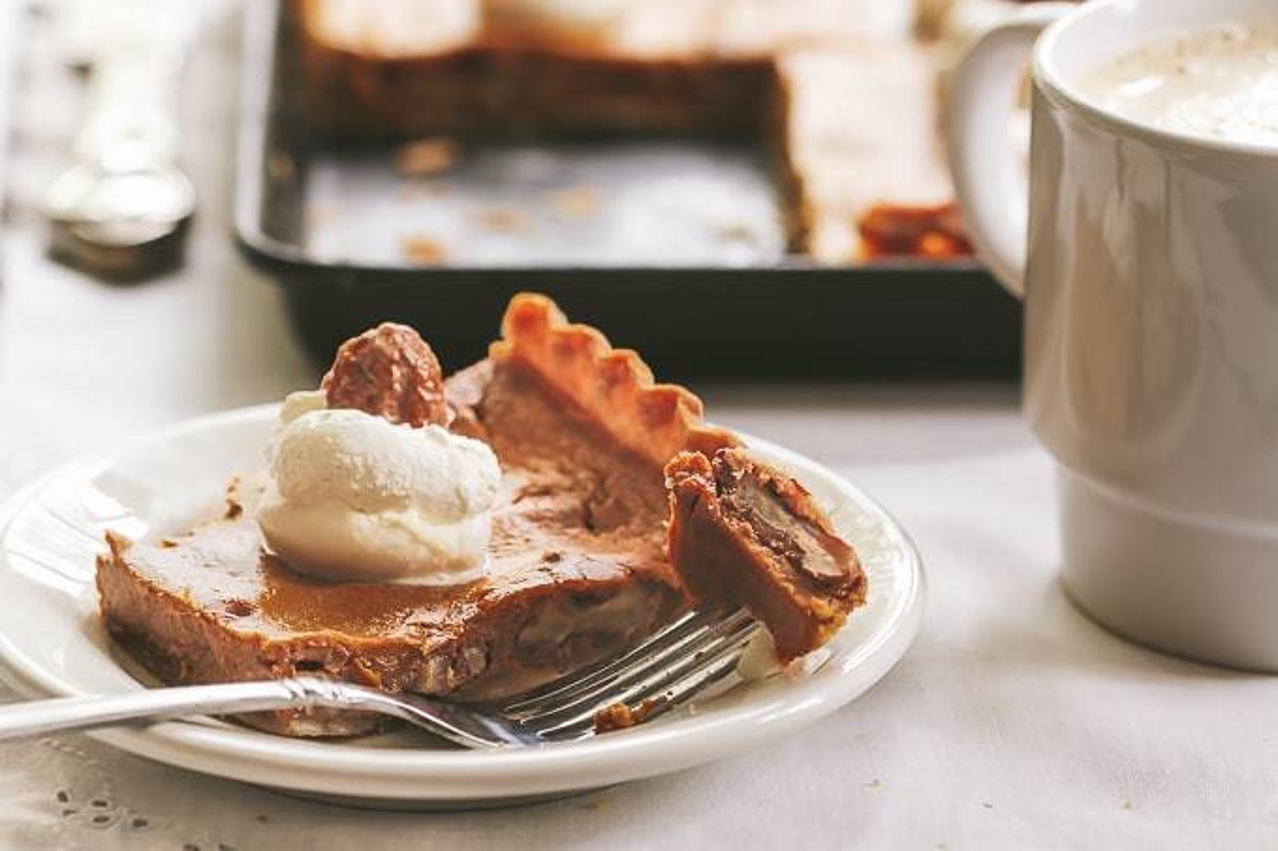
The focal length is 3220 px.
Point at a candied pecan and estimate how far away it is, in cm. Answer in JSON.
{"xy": [388, 376], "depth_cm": 53.1}
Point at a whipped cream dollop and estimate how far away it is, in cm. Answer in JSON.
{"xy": [376, 496], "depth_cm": 51.2}
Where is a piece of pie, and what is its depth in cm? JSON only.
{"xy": [538, 538], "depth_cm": 53.0}
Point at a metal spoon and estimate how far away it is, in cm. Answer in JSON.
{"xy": [124, 164], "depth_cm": 78.5}
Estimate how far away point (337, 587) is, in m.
0.510
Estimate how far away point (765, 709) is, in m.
0.486
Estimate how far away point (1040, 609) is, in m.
0.580
